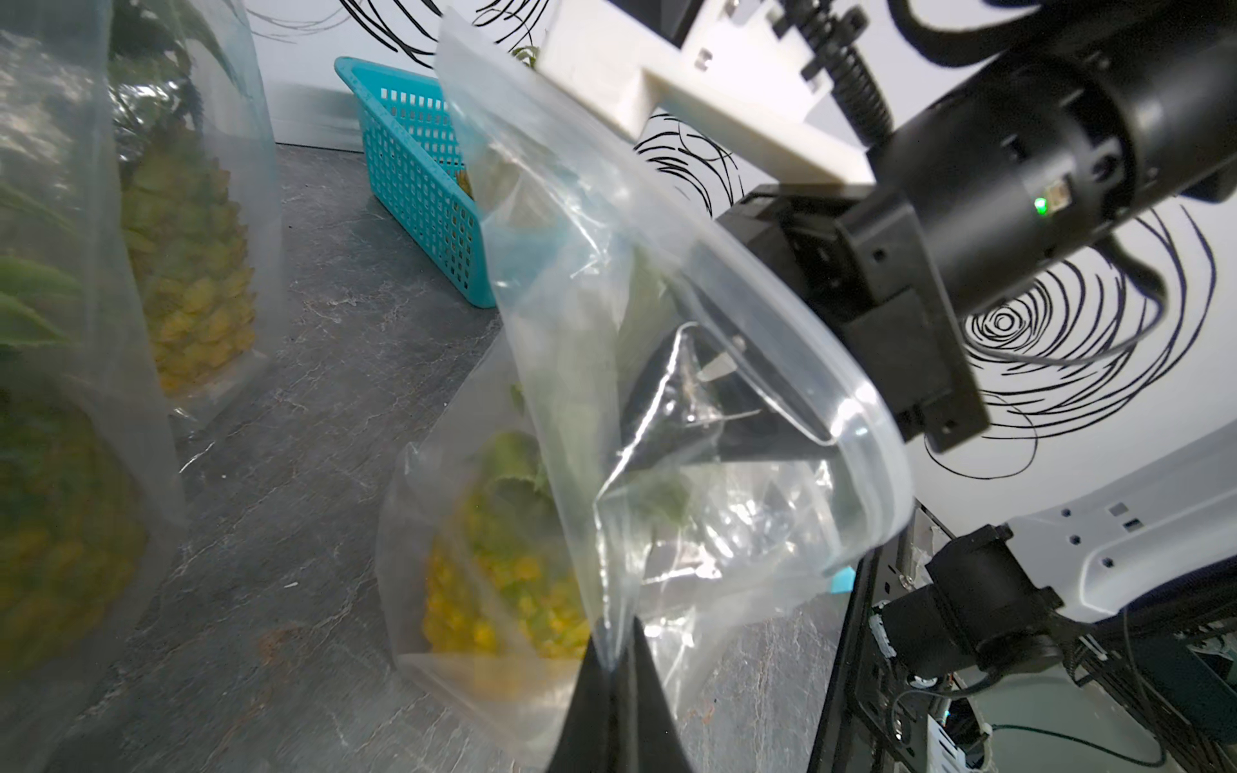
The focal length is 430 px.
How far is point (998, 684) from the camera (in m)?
0.46
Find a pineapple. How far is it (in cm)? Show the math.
Position in the image: (182, 223)
Edges: (160, 134), (218, 369)
Apparent span = √((218 − 160)² + (369 − 134)²) = 242 px
True span ≈ 10.7 cm
Depth = focal length × true span ÷ apparent span = 430 × 10.7 ÷ 242 = 19.0 cm
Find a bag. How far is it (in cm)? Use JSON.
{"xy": [113, 465], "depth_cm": 14.9}
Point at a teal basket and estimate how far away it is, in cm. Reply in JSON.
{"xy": [414, 162], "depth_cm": 35.7}
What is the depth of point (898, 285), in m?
0.09
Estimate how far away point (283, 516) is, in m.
0.24
